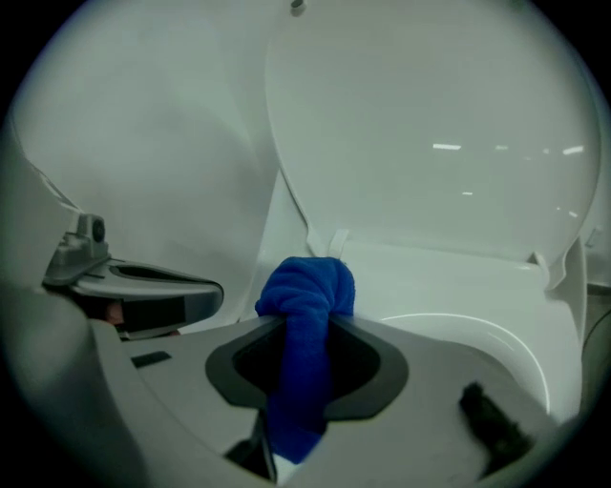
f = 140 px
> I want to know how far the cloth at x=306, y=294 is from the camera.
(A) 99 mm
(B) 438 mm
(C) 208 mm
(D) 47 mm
A
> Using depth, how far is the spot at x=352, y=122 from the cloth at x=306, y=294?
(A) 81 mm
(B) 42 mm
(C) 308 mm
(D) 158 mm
D
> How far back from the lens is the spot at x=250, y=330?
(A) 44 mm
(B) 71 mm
B
